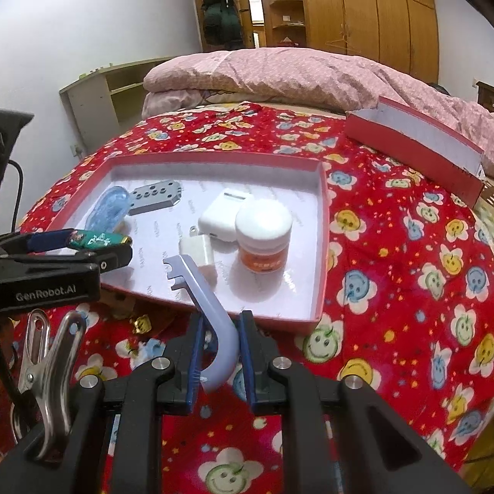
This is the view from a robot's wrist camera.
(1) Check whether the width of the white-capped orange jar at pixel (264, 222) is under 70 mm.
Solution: Yes
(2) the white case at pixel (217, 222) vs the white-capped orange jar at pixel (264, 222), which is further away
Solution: The white case
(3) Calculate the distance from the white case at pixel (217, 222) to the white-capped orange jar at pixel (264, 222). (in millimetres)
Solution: 50 mm
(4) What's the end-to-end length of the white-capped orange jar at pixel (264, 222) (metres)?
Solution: 0.055 m
